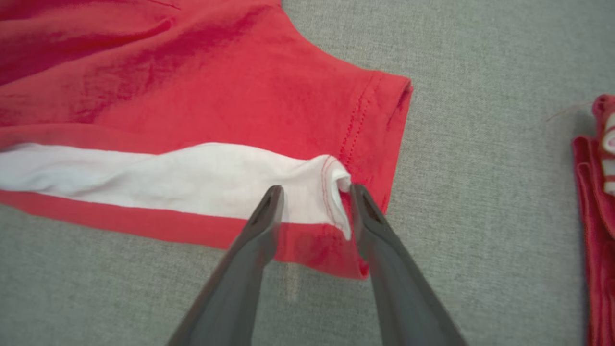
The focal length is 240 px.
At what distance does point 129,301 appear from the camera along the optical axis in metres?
0.118

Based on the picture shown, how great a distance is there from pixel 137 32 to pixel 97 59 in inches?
1.15

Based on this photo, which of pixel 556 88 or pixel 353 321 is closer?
pixel 353 321

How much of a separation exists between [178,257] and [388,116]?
5.10 inches

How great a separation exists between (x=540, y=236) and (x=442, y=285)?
5.9cm

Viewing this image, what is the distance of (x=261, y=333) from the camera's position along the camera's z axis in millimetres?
112

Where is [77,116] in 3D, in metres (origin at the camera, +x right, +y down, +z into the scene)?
(-0.138, -0.034, 0.137)

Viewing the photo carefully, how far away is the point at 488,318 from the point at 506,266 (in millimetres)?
27

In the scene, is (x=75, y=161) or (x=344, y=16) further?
(x=344, y=16)

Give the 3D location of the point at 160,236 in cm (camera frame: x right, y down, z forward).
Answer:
(-7.7, 3.4, 12.3)

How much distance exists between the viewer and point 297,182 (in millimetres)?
118

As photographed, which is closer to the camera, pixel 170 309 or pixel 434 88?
pixel 170 309

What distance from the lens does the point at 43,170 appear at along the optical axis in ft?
0.402

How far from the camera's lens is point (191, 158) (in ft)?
0.397

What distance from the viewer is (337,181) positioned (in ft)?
0.364

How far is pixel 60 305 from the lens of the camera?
120 mm

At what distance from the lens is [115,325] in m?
0.116

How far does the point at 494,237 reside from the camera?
0.117m

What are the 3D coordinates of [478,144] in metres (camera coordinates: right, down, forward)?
(0.095, -0.015, 0.128)

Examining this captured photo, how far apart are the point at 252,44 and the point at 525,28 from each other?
0.602 feet

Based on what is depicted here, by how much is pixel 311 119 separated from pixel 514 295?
136 mm
